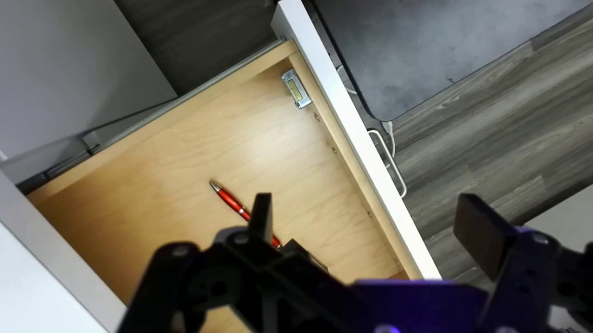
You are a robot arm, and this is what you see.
Prompt: I'd like to know which is nearer the camera: the pen near x=230, y=199 or pixel x=521, y=38.
A) pixel x=521, y=38
B) the pen near x=230, y=199
Response: A

Prompt: From this vantage point, how far off is pixel x=476, y=100?
A) 31.4cm
B) 63.7cm
C) 129.2cm
Response: C

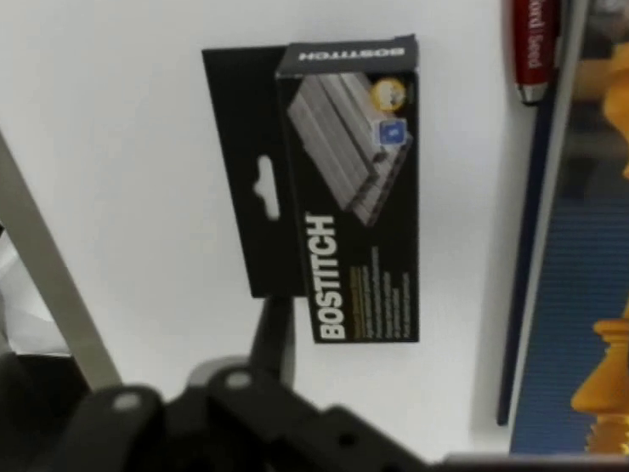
Prompt: I'd like to know which is nearer the camera: the black Bostitch box near x=355, y=196 or pixel x=210, y=205.
A) pixel x=210, y=205
B) the black Bostitch box near x=355, y=196
Response: B

Prompt: From this vantage point, how far off is pixel x=333, y=381?
A) 86.9cm
B) 29.7cm
C) 50.8cm
D) 148.7cm
Response: B

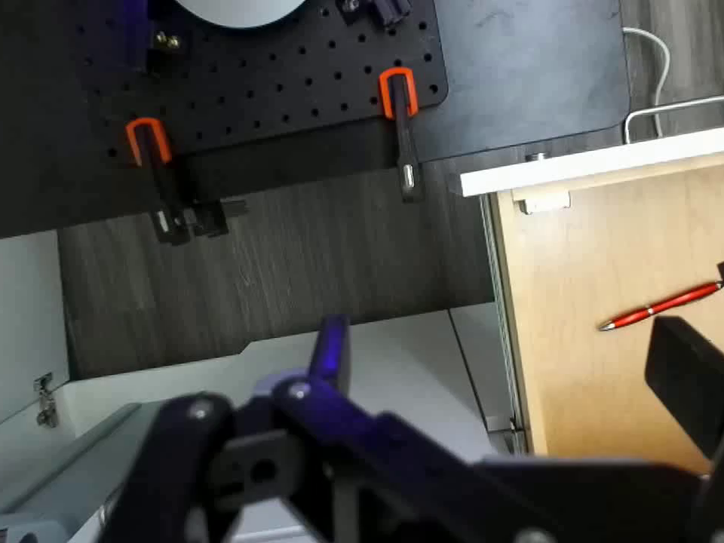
Prompt: I'd like to know which is nearer the camera: pixel x=312, y=242 or pixel x=338, y=137.
A) pixel x=312, y=242
B) pixel x=338, y=137
Response: B

Prompt: From this vantage point, how far off is pixel x=73, y=207?
A) 91.6cm
B) 52.6cm
C) 30.2cm
Response: B

